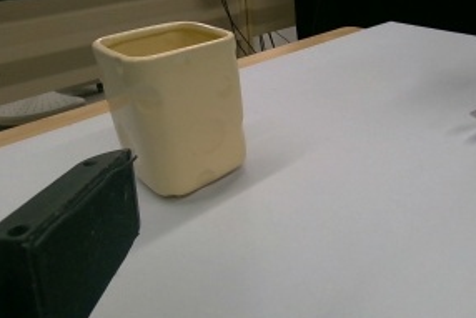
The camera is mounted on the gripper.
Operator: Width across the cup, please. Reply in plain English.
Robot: The real width of the cup is roughly 3.8 inches.
